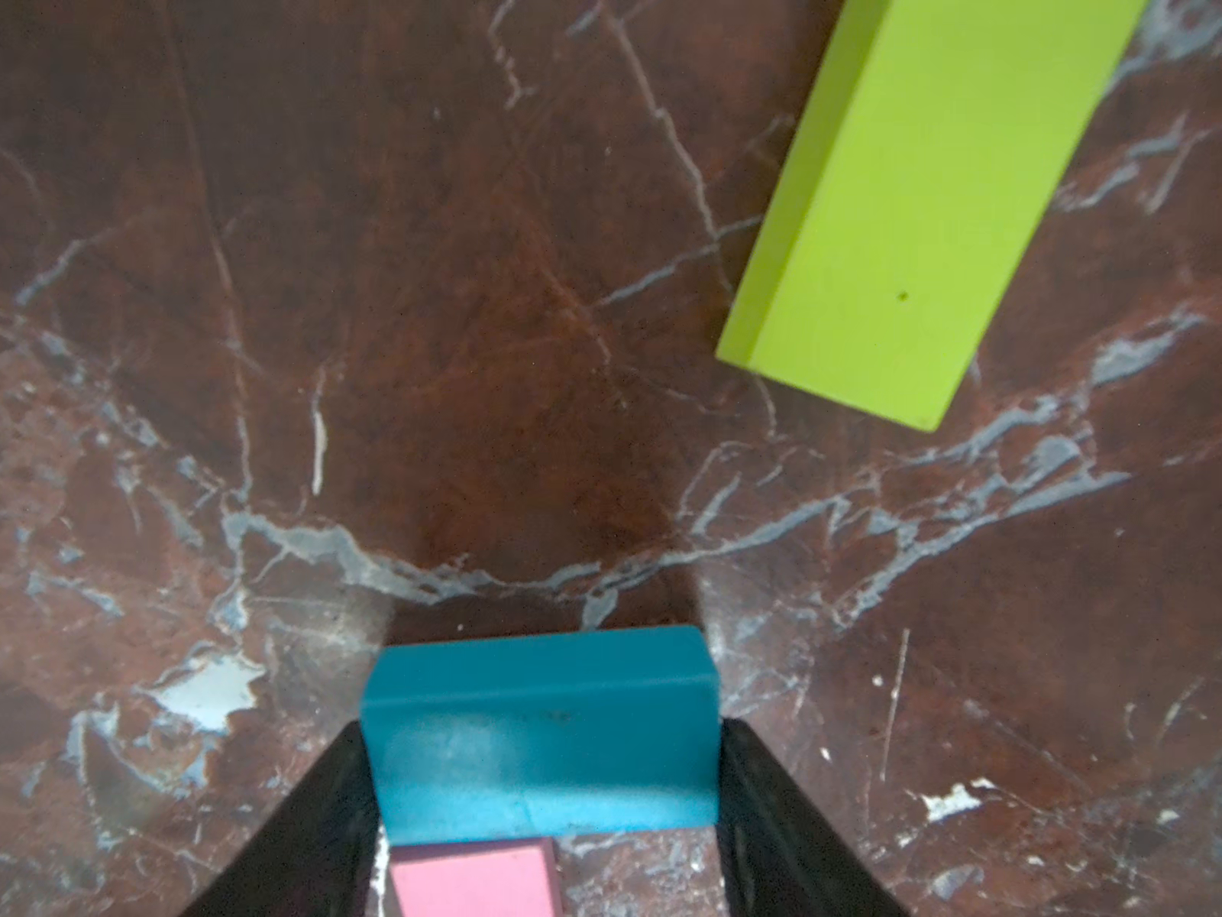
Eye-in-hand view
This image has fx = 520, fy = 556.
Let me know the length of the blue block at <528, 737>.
5.9 cm
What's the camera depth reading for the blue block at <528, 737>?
8.5 cm
